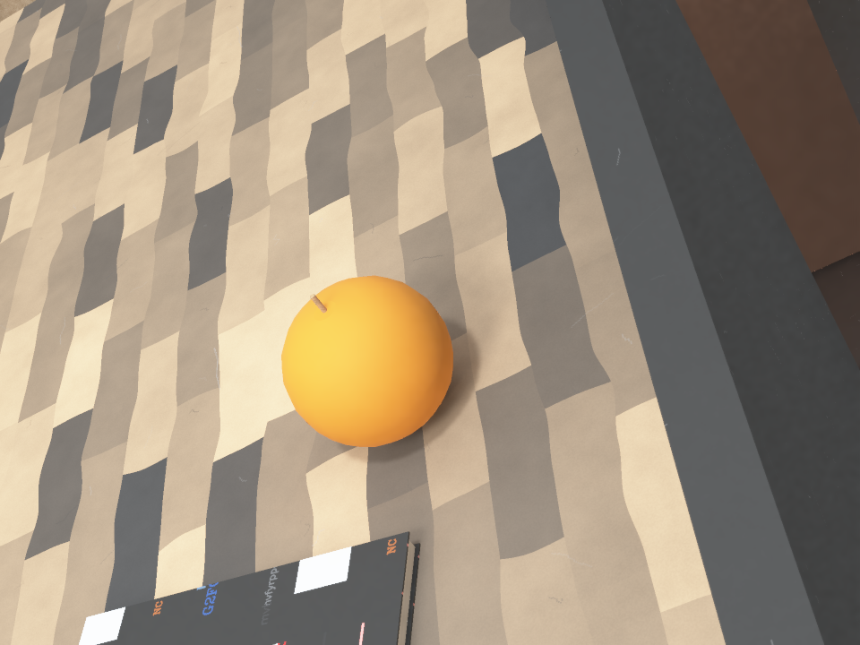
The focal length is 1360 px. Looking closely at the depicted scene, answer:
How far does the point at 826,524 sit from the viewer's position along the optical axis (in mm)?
403

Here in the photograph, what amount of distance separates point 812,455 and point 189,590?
297 mm

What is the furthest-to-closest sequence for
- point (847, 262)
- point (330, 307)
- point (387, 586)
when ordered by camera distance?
point (847, 262)
point (330, 307)
point (387, 586)

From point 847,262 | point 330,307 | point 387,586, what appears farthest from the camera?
point 847,262

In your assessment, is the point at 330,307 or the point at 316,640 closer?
the point at 316,640

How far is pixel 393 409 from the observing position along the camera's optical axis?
591 millimetres

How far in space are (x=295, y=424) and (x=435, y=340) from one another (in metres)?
0.114

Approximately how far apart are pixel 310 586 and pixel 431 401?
0.313 feet

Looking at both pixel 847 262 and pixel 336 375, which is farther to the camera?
pixel 847 262

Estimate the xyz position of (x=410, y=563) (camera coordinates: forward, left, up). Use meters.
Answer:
(0.572, 0.008, -0.101)

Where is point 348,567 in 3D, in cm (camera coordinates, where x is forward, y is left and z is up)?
(57.9, 3.5, -10.4)

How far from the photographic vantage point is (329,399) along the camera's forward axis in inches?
23.19

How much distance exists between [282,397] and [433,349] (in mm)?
131

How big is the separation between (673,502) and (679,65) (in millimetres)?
378

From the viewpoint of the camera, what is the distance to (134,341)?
809 millimetres

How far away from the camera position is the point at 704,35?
1625 millimetres

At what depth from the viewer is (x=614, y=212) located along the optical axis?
40.9 cm

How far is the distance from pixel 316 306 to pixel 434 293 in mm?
100

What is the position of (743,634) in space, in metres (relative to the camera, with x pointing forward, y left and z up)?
(0.294, -0.068, -0.067)

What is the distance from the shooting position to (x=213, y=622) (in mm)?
600

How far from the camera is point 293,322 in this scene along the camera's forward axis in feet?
2.019

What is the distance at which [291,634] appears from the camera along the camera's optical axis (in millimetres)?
570

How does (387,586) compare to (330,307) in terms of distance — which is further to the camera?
(330,307)
